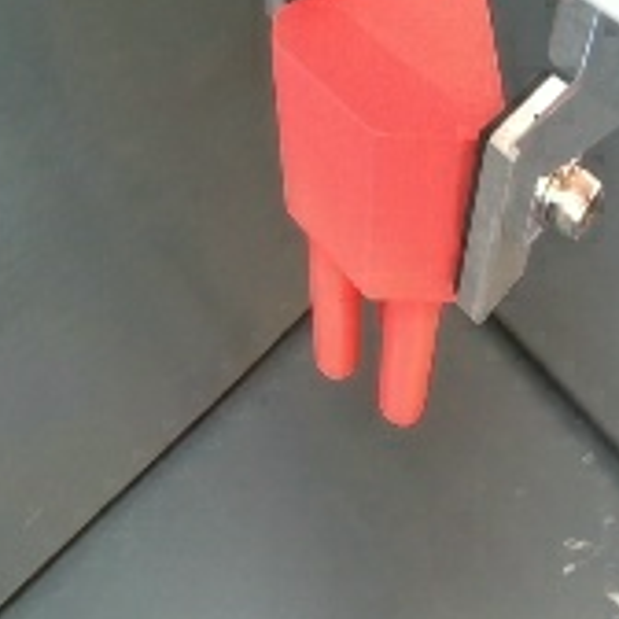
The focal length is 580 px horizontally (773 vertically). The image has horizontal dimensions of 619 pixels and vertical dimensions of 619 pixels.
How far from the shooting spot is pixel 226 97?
0.875ft

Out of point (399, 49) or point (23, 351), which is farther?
point (23, 351)

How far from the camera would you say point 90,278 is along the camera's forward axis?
0.246 m

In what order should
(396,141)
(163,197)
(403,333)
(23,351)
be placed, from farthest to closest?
(163,197) → (23,351) → (403,333) → (396,141)

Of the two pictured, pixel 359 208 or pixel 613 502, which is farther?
pixel 613 502

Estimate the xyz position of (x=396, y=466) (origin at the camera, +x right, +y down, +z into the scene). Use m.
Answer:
(0.041, 0.055, 0.267)

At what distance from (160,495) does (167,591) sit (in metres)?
0.033

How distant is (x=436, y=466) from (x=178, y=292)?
13.2cm

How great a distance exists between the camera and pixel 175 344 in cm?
26.5

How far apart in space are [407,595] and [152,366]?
133 millimetres

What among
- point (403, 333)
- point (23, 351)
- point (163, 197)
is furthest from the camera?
point (163, 197)

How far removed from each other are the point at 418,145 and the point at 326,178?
0.025 m

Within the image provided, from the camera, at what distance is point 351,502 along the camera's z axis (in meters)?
0.261

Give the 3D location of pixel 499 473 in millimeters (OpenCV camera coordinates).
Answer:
(89, 57, 263)

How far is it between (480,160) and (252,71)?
0.179 m

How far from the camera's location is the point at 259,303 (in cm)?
28.3

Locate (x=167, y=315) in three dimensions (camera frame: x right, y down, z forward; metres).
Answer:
(-0.063, 0.002, 0.262)

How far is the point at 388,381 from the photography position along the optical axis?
183mm

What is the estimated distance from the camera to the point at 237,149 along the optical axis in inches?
10.69

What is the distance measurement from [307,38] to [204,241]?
5.77 inches

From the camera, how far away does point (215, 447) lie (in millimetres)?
276

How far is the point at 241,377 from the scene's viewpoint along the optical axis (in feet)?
0.934

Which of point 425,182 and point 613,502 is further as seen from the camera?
point 613,502
